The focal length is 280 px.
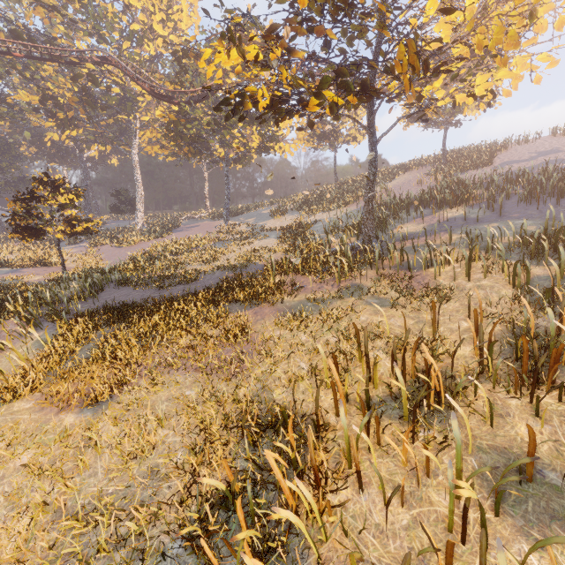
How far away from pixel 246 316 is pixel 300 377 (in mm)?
3748

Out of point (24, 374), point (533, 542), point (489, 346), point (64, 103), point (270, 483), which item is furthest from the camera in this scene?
point (64, 103)

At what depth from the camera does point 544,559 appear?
9.78 feet

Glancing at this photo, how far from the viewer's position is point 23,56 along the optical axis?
3016cm

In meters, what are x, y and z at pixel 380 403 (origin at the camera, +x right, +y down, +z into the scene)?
(1.85, 2.30, 5.35)

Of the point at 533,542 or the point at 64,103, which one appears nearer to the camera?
the point at 533,542

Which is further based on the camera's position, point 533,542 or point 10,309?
point 10,309

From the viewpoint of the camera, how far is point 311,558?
337cm

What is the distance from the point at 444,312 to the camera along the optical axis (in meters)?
7.91

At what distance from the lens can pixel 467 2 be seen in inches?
384

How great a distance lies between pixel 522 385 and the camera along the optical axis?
5.10 meters

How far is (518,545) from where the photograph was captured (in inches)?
123

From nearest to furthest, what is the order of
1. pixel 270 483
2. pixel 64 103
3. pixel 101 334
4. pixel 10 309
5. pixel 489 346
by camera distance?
pixel 270 483 < pixel 489 346 < pixel 101 334 < pixel 10 309 < pixel 64 103

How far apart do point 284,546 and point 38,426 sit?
6.34m

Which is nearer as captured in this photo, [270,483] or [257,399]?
[270,483]

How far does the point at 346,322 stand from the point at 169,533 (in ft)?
19.6

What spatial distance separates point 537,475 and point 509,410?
1.13 meters

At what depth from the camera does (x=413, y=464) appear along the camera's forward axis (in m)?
4.16

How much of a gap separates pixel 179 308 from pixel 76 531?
743cm

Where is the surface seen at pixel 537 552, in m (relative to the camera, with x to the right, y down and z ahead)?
(2.74, 2.90, 3.04)

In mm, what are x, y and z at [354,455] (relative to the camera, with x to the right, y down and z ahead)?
(958, 2309, 3760)

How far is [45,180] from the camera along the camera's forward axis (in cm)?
2100

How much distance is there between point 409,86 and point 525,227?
7750mm
